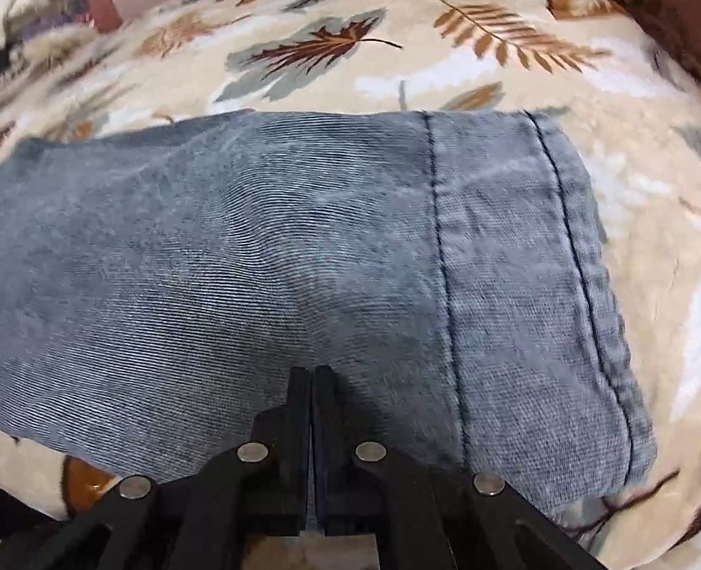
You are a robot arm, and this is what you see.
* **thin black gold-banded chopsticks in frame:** No
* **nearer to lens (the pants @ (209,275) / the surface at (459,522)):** The surface at (459,522)
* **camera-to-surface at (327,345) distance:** 0.12 m
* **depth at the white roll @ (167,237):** Not visible
